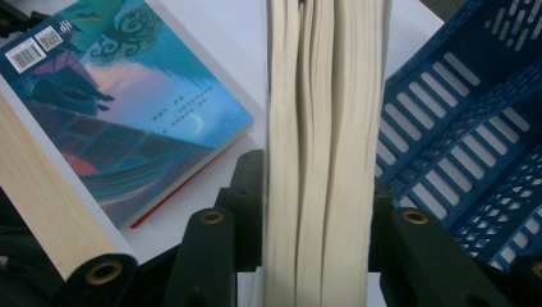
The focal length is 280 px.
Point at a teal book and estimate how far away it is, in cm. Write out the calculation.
Position in the image: (136, 111)
Edge pixels: (57, 146), (185, 46)
Apparent span = √((185 - 57)² + (146 - 46)²) = 162 px
Actual span ≈ 16.4 cm
Depth = focal length · actual span / apparent span = 280 · 16.4 / 162 = 28.3 cm
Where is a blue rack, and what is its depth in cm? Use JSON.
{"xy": [459, 155], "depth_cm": 33.3}
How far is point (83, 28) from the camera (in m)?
0.30
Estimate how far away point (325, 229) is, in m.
0.07
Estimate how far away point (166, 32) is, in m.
0.31
